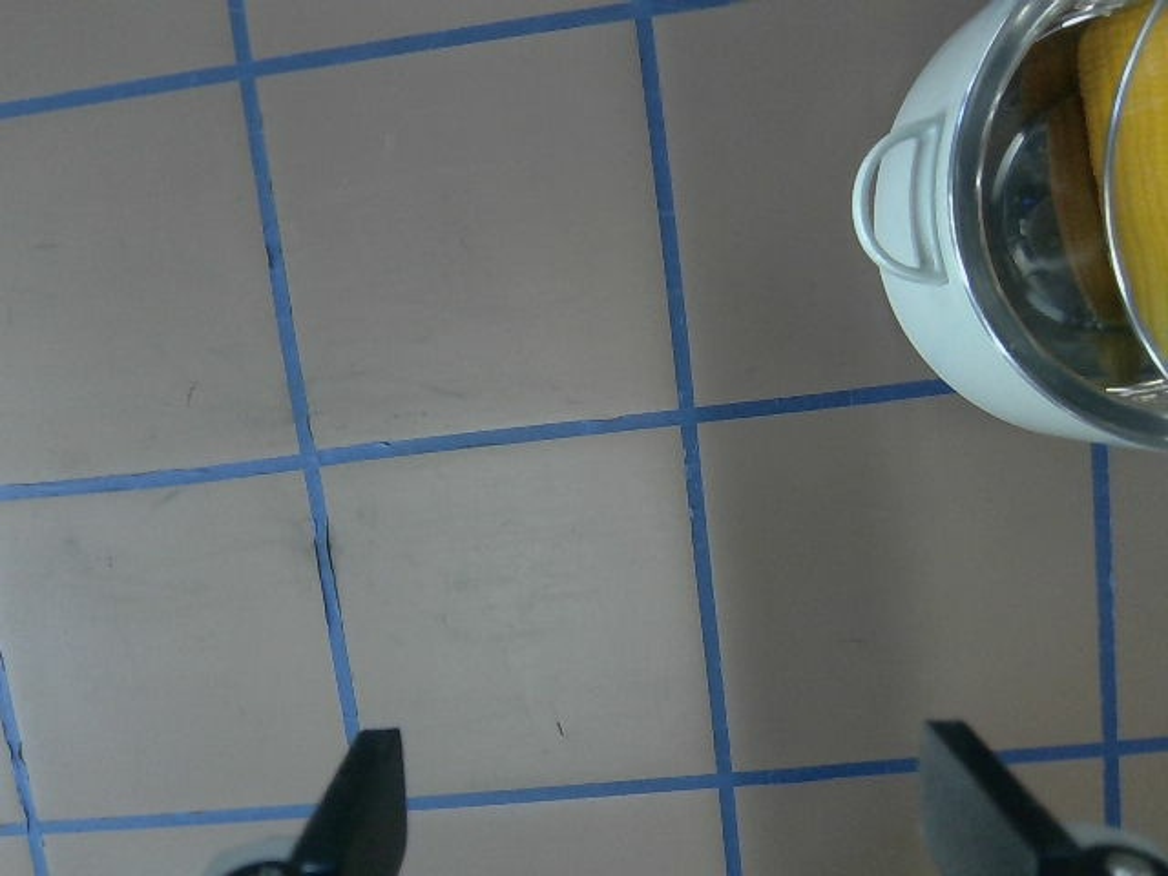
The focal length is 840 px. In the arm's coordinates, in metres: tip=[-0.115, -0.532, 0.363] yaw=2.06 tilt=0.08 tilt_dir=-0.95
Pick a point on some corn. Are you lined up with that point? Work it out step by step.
Corn: at (1108, 37)
Where the gripper would land: (656, 465)
Offset right in the picture ≈ 0.211 m
Offset up in the picture ≈ 0.217 m
Picture right, in the arm's axes = (cos(yaw), sin(yaw)) = (cos(2.06), sin(2.06)) = (-0.470, 0.883)
Picture up, in the arm's axes = (-sin(yaw), cos(yaw)) = (-0.883, -0.470)
Move = offset right × picture right + offset up × picture up = 0.211 × (-0.470, 0.883) + 0.217 × (-0.883, -0.470) = (-0.291, 0.084) m
Target = tip + move = (-0.115, -0.532) + (-0.291, 0.084) = (-0.406, -0.448) m
Length of the move = √((-0.291)² + 0.084²) = 0.303 m
Lined up (within 0.02 m)? 0.303 ≥ 0.02, so no
